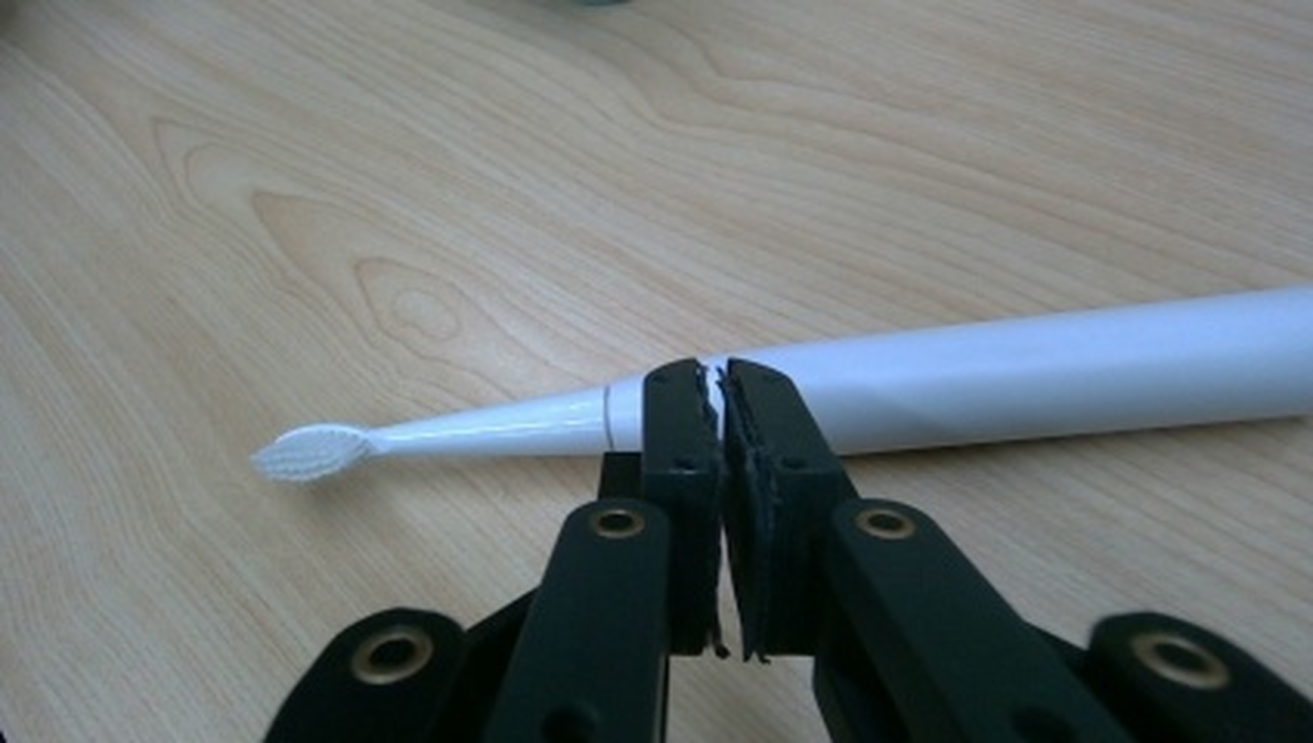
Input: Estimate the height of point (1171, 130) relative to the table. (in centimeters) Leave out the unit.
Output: 0.0
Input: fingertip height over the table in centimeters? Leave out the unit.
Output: 4.3
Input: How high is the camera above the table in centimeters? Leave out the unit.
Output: 14.4
